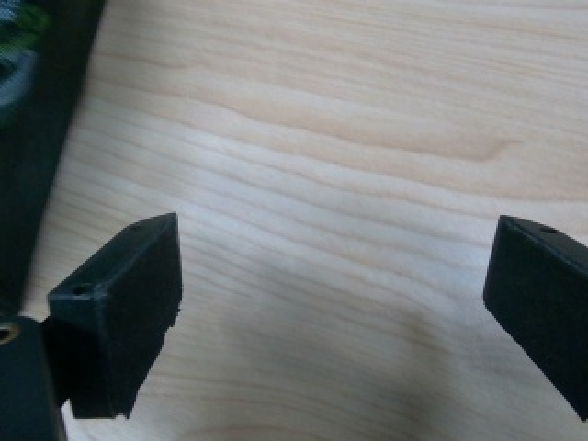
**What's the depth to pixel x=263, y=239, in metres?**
0.134

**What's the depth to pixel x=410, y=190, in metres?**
0.141

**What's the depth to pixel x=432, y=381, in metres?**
0.114

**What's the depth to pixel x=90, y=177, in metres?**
0.147

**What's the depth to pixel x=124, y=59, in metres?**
0.173

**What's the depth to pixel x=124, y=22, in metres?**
0.184

